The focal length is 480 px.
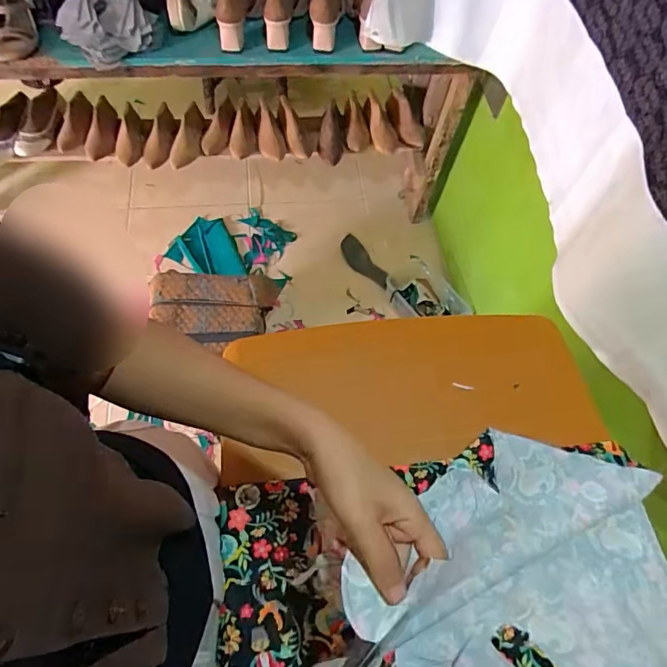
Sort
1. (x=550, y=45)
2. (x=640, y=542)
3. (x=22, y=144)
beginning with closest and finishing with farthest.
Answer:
1. (x=640, y=542)
2. (x=550, y=45)
3. (x=22, y=144)

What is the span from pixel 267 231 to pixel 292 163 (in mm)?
268

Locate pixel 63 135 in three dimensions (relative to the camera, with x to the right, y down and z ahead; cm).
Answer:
(-78.2, -57.2, 135.8)

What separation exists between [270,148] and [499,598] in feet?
4.08

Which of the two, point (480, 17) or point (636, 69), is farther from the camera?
point (480, 17)

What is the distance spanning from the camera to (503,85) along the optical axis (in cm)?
110.1

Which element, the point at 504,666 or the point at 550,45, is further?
the point at 550,45

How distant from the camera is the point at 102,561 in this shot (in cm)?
25.2

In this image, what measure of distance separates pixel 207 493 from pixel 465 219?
122.8 centimetres

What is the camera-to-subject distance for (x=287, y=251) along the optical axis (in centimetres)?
154.7

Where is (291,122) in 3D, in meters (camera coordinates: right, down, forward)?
(-0.126, -0.622, 1.407)

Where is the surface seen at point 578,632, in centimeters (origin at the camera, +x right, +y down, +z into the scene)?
(25.1, 30.6, 50.1)

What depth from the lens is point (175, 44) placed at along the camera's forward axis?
101.5 cm

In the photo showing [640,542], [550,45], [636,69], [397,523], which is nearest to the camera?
[397,523]

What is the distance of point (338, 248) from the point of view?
1.55 meters

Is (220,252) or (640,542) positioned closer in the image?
(640,542)

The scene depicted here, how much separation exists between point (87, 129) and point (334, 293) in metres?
0.87

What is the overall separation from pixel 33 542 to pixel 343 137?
1.38 metres

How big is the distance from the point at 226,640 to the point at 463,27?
1187 mm

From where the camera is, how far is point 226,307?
114.6 centimetres

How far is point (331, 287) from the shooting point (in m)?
1.50

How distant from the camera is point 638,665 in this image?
477 millimetres

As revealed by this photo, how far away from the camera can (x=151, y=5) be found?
1057mm
